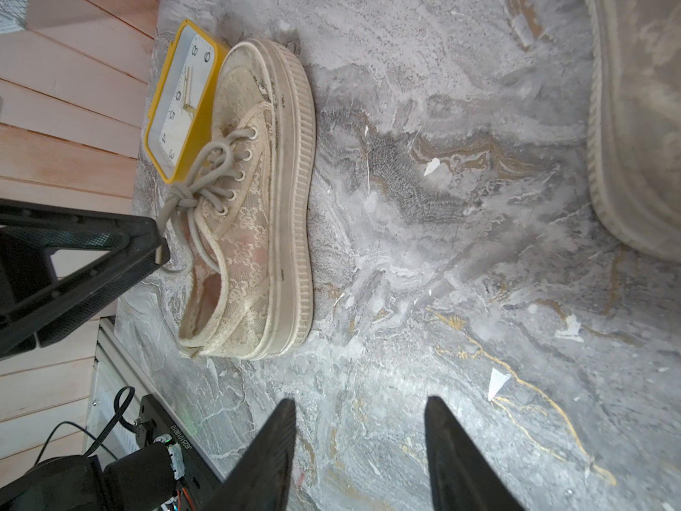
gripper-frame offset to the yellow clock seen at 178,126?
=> You'd move 20.5 cm to the left, 6.3 cm up and 27.5 cm forward.
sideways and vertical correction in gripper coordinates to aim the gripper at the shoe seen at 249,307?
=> To center the shoe seen at 249,307 on the tool axis, the gripper moves 8.0 cm to the left and 3.3 cm down.
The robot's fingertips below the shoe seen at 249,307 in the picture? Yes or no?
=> Yes.
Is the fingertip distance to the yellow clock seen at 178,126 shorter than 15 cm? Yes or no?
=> no
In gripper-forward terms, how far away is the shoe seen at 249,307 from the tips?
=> Around 9.9 cm forward.
